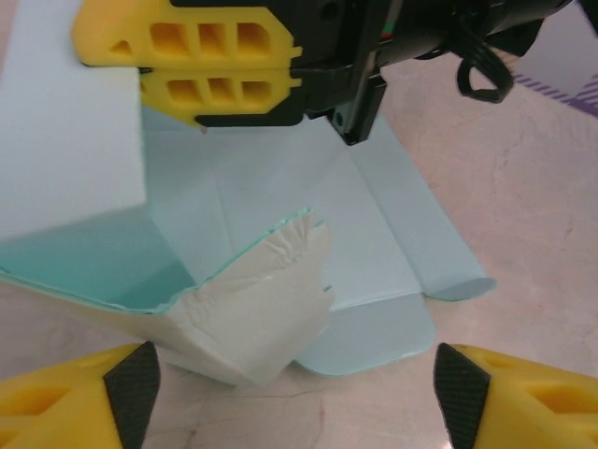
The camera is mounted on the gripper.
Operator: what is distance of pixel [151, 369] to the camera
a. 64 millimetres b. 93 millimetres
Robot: b
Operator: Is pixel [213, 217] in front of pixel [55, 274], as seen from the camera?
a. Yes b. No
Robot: b
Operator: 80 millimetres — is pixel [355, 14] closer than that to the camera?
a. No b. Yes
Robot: a
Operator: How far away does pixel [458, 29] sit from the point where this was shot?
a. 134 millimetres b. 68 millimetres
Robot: a
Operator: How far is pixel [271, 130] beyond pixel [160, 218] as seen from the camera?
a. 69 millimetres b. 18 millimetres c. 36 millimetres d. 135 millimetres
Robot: a
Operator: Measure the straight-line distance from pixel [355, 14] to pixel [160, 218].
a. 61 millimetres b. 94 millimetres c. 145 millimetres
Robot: c
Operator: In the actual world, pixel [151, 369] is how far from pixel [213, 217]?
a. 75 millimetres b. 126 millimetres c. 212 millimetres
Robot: b
